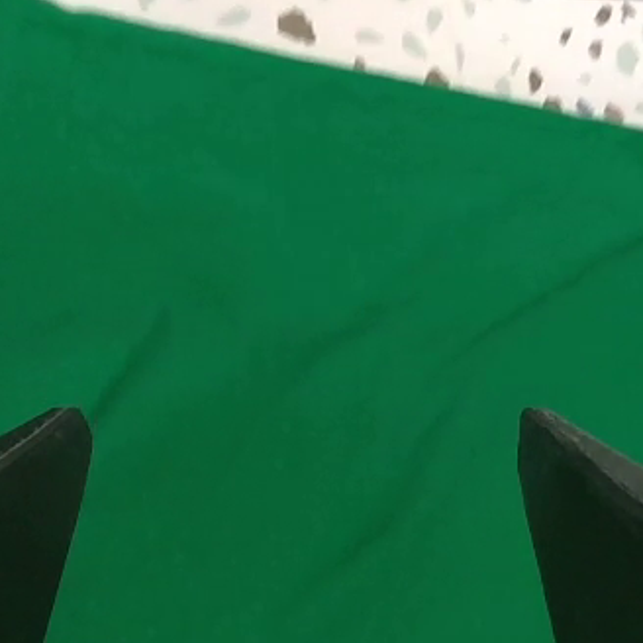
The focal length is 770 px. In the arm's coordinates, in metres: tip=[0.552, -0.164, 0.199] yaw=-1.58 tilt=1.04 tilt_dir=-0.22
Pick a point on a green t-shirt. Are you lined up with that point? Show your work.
Green t-shirt: at (304, 281)
Where the gripper would land if it went straight down: (168, 421)
Error right in the picture: about 0.057 m
Error up in the picture: about 0.063 m
Picture right, in the arm's axes = (cos(yaw), sin(yaw)) = (cos(-1.58), sin(-1.58)) = (-0.009, -1.000)
Picture up, in the arm's axes = (-sin(yaw), cos(yaw)) = (1.000, -0.009)
Move = error right * picture right + error up * picture up = 0.057 * (-0.009, -1.000) + 0.063 * (1.000, -0.009) = (0.062, -0.058) m
New position = tip + move = (0.552, -0.164) + (0.062, -0.058) = (0.614, -0.222) m
Distance to move = sqrt(0.062^2 + (-0.058)^2) = 0.085 m
Lined up (within 0.02 m)? 0.085 >= 0.02, so no
